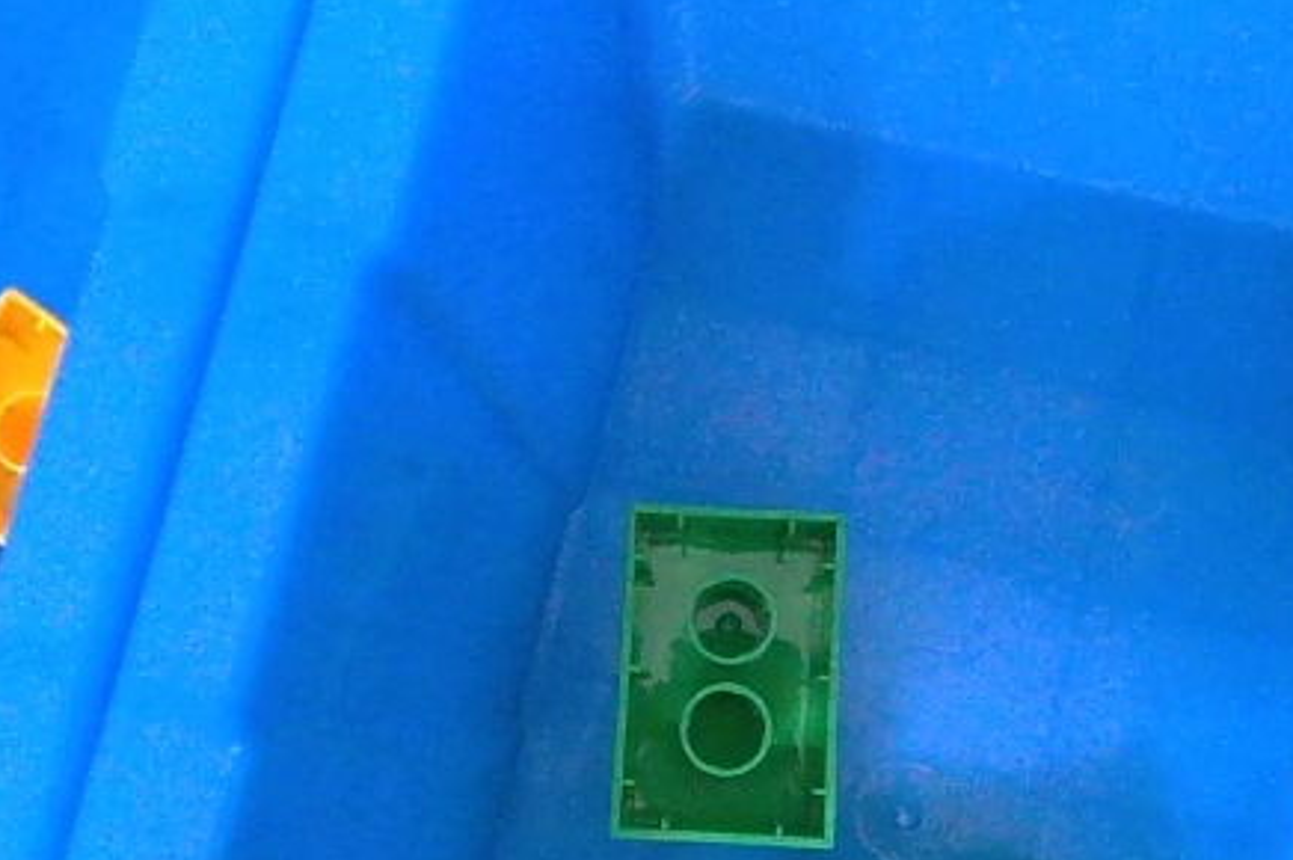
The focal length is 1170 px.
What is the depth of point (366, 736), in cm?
10.8
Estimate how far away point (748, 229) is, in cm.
19.6
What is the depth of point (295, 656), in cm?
8.7
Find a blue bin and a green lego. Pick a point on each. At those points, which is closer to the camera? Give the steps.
Blue bin: at (1137, 238), depth ≈ 19.4 cm
Green lego: at (736, 594), depth ≈ 17.1 cm
Comparison: 17.1 < 19.4
Answer: green lego
